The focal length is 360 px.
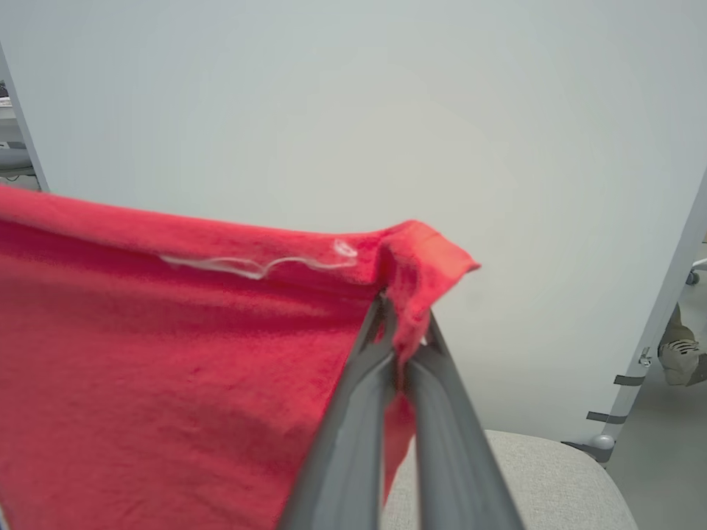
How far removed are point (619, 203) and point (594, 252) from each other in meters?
0.079

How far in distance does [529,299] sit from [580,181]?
0.669 feet

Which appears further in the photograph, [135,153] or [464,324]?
[135,153]

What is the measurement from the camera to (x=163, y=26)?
0.584 metres

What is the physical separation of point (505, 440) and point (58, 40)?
1.002 m

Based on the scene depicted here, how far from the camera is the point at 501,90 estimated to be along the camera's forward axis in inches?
18.36

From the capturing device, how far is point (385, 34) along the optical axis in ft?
1.593

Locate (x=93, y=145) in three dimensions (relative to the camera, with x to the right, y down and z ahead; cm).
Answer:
(-50.8, -23.4, 73.5)

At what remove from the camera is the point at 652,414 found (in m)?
1.066

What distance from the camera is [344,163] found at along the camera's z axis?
58.4 centimetres

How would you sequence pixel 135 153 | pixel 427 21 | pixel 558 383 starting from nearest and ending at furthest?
pixel 427 21 < pixel 558 383 < pixel 135 153

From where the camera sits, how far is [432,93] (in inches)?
19.55

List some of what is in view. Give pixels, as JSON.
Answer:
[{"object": "loose white thread", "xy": [249, 266]}]

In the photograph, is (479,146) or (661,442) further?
(661,442)

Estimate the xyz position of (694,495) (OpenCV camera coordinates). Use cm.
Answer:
(89.5, 60.9, 83.4)

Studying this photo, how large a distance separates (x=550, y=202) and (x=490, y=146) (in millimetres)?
120

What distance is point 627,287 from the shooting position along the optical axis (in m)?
0.517

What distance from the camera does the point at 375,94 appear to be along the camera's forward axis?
0.524 meters
